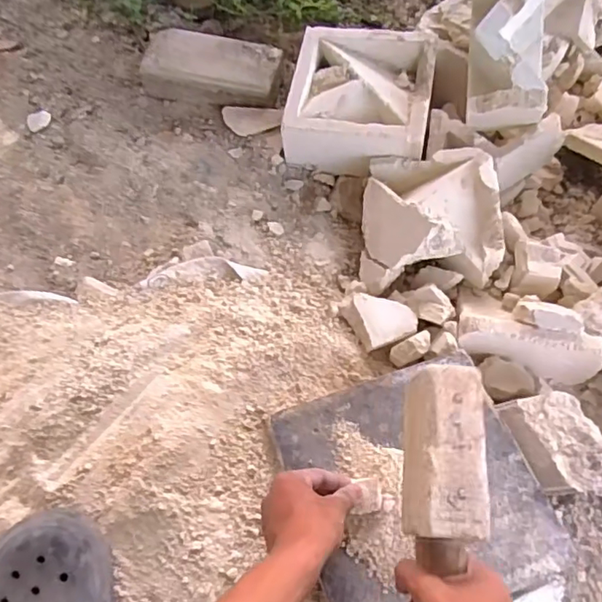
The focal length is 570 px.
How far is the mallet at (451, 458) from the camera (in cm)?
46.2
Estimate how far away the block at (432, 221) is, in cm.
76.0
